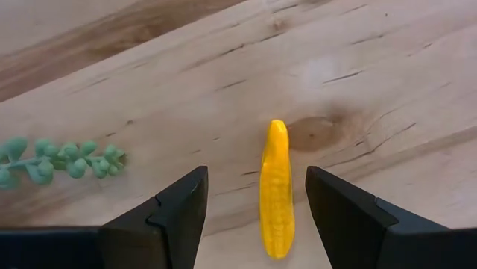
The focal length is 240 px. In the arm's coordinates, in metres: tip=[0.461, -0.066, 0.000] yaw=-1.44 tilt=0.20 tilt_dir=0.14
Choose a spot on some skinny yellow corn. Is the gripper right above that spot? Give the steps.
Skinny yellow corn: pixel (277, 219)
Going straight down, the gripper lands at: (262, 178)
Gap right in the picture ≈ 0.006 m
Gap up in the picture ≈ -0.020 m
Picture right, in the arm's axes = (cos(yaw), sin(yaw)) = (cos(-1.44), sin(-1.44)) = (0.130, -0.991)
Picture up, in the arm's axes = (-sin(yaw), cos(yaw)) = (0.991, 0.130)
Move = gap right * picture right + gap up * picture up = 0.006 * (0.130, -0.991) + (-0.020) * (0.991, 0.130) = (-0.019, -0.009) m
Goal = tip + move = (0.461, -0.066) + (-0.019, -0.009) = (0.442, -0.075) m
Length of the move = sqrt((-0.019)^2 + (-0.009)^2) = 0.021 m
Lined up (within 0.02 m)? 0.021 >= 0.02, so no
